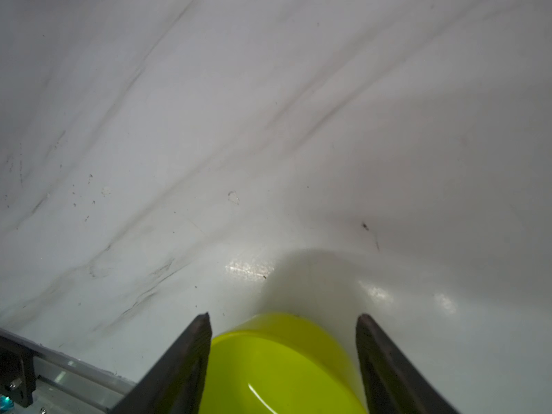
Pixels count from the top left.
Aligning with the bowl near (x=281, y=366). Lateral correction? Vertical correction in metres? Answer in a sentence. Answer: In the wrist camera view, aligning the jaws with the bowl near (x=281, y=366) takes a move of 0.001 m left and 0.079 m down.
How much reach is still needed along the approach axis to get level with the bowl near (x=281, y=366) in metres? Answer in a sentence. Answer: Moving straight along its axis, the tool tip reaches the level of the bowl near (x=281, y=366) after 0.032 m.
